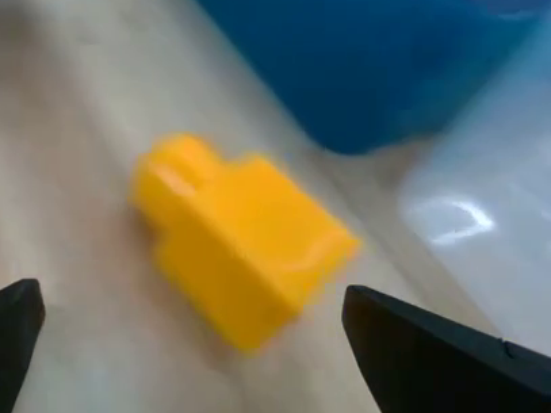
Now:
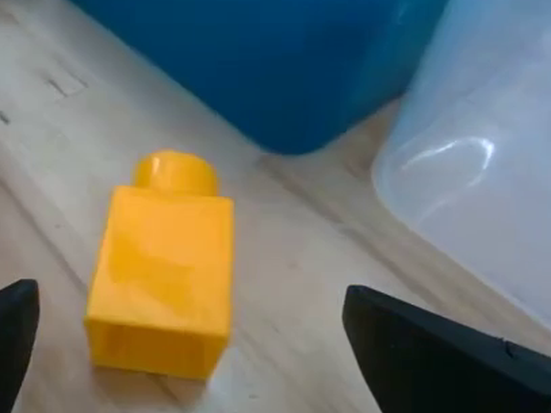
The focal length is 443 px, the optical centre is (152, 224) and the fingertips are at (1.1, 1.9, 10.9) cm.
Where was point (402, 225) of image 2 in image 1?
[416, 238]
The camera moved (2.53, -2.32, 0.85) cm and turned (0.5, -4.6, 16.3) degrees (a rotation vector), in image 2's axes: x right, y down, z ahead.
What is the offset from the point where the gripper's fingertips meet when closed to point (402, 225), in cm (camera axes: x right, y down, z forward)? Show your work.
Match in image 1: (416, 238)
Lens distortion: small
Corrected for the turn = (416, 238) rotated by (-0.5, 4.6, -16.3) degrees = (460, 159)
Parallax in y = 159 − 225 = -66 px
Pixels from centre = 159 − 224 = -65 px
Depth = (focal length × move down − pixels from centre × move ahead) / parallax = (443 × (-2.32) − (-65) × 0.85) / (-66) = (-1027.76 − (-55.25)) / (-66) = -972.51 / (-66) = 14.7 cm
Right of the camera = (x − centre x) × depth / focal length = (402 − 152) × 14.7 / 443 = 8.3 cm
Down from the camera = (y − centre y) × depth / focal length = (225 − 224) × 14.7 / 443 = 0.0 cm
Offset = (right, down, depth) − fingertips = (8.3, 0.0, 14.7) − (1.1, 1.9, 10.9) = (7.2, -1.9, 3.8) cm
Is that point where the fingertips would close? no
